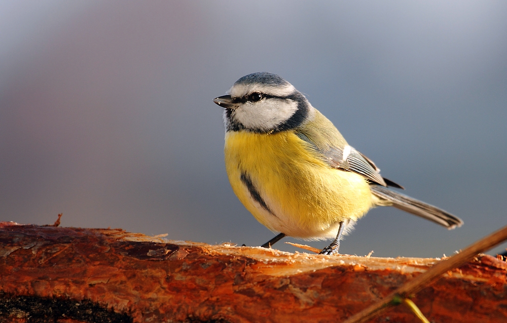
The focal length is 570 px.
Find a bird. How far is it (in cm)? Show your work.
Location: (302, 167)
Edge pixels: (213, 100), (452, 228)
Size in pixels = √((452 − 213)² + (228 − 100)²) = 271 px
Physical size ≈ 10.3 cm
Depth = focal length × physical size ÷ size in pixels = 570 × 10.3 ÷ 271 = 21.7 cm
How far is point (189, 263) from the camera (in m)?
0.158
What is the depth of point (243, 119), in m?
0.218
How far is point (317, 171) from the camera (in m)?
0.209
